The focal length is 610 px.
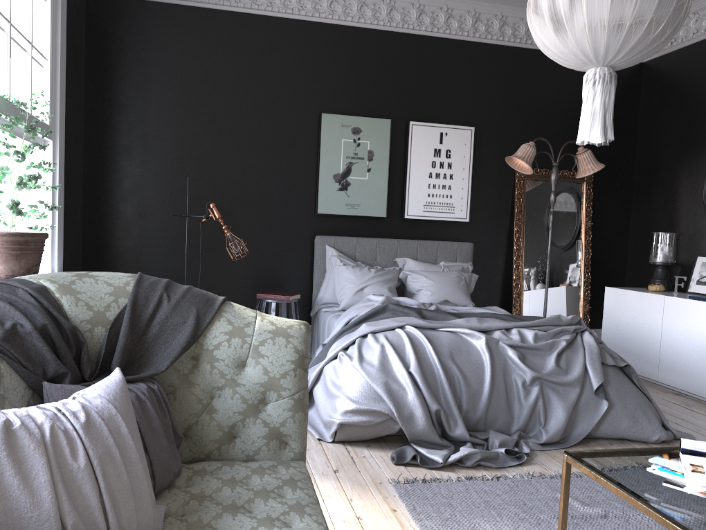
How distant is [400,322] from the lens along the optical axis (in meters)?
4.45

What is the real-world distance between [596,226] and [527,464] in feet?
14.5

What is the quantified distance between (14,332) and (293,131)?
4.90 metres

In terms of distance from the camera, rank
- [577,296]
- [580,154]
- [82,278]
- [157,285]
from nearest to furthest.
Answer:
[82,278] → [157,285] → [580,154] → [577,296]

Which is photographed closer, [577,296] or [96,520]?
[96,520]

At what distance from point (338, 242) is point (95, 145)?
8.51 ft

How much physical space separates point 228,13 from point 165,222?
2212mm

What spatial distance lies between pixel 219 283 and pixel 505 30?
4209 mm

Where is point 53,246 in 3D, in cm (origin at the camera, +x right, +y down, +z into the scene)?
(-223, -14, 458)

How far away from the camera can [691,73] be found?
658cm

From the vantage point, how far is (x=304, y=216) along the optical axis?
6565 millimetres

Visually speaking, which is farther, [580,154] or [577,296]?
[577,296]

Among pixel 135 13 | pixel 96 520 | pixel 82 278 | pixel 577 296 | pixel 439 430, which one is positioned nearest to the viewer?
pixel 96 520

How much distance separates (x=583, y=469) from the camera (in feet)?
7.06

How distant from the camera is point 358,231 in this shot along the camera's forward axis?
6.70 meters

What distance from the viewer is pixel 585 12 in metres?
2.90

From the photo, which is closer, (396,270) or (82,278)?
(82,278)

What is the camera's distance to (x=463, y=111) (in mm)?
6885

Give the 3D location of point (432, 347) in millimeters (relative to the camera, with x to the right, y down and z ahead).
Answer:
(528, 549, 4081)

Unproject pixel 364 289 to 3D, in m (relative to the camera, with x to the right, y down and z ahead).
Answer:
(0.11, 0.24, 5.98)

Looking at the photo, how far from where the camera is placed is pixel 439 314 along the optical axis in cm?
466

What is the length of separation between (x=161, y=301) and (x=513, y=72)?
5.75m

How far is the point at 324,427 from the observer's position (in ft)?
13.3
